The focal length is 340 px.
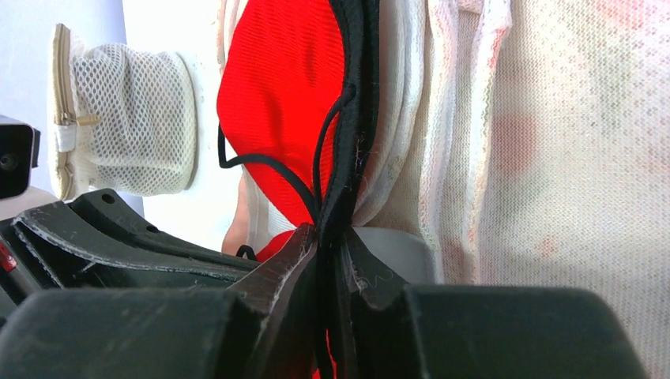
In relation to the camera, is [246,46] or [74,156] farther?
[74,156]

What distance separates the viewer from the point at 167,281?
0.562 ft

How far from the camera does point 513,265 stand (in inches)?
4.68

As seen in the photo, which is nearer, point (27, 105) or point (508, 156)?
point (508, 156)

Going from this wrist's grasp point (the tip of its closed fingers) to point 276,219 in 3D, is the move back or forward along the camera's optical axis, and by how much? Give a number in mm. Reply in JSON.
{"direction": "forward", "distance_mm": 87}

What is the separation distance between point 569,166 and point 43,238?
217 mm

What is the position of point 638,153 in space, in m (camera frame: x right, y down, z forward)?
(0.081, -0.009, 0.090)

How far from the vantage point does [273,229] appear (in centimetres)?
24.0

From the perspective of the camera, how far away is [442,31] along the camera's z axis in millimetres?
122

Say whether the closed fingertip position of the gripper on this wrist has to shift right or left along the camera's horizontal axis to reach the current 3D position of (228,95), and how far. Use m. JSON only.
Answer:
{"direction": "left", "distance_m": 0.059}

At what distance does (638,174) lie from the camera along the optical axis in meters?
0.09

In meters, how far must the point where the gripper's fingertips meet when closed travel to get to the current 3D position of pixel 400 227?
0.03

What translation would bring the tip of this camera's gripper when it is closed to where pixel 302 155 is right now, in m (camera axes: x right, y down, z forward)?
(-0.012, -0.035, 0.021)

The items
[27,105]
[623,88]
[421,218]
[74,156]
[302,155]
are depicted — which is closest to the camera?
[623,88]

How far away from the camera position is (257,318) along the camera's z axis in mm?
43

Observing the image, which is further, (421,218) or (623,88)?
(421,218)

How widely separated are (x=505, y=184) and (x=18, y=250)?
0.21 meters

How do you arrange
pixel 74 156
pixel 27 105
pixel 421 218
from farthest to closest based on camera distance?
pixel 27 105 → pixel 74 156 → pixel 421 218

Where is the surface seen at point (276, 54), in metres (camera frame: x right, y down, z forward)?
(-0.028, -0.067, 0.172)

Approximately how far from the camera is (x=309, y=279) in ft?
0.33

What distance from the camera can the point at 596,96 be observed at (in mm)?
96

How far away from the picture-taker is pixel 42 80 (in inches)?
21.75

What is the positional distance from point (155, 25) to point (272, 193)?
384 millimetres

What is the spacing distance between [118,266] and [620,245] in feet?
0.65

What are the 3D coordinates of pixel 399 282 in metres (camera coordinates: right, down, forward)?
(0.016, 0.023, 0.084)

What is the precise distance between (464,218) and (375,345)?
89 mm

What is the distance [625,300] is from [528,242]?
29 millimetres
